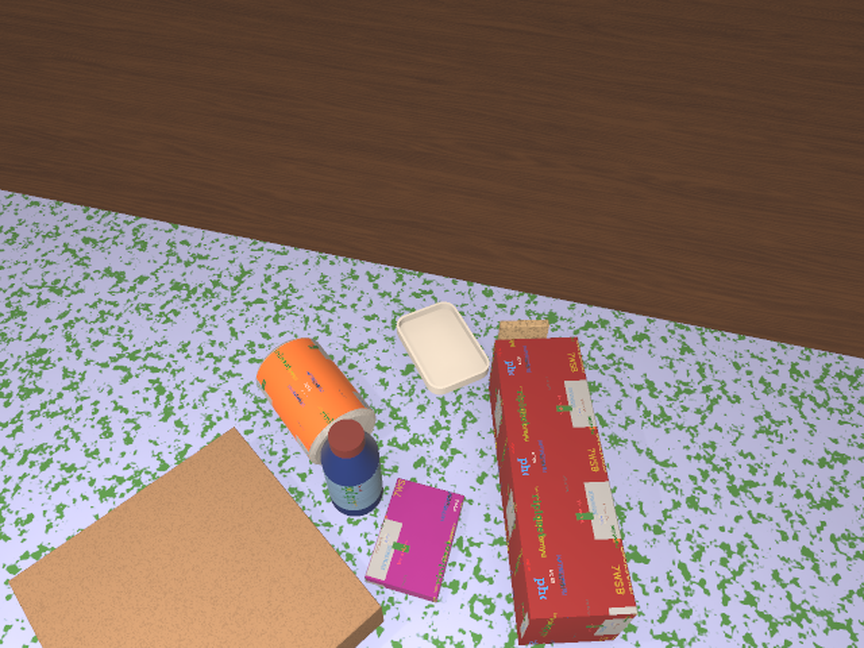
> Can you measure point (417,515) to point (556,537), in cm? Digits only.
13.9
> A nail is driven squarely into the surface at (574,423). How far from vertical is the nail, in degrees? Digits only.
0
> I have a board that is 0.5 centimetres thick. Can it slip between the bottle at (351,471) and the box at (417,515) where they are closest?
yes
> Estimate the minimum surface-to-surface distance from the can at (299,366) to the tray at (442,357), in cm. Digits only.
7.6
